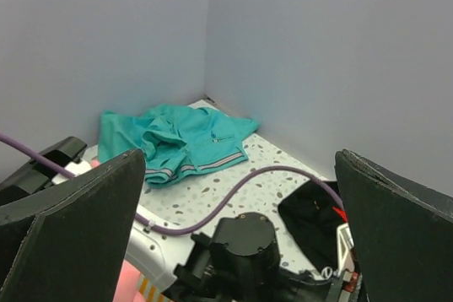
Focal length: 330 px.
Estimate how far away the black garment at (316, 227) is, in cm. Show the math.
Real size: about 12.0 cm
Edge pixels: (296, 241), (338, 214)
Size in the image = sqrt((338 - 296)^2 + (241 - 214)^2) = 50 px
Depth = focal length * real size / size in the image = 330 * 12.0 / 50 = 79.2 cm
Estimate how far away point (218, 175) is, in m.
0.921
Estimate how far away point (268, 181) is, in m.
0.918
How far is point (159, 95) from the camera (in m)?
1.125
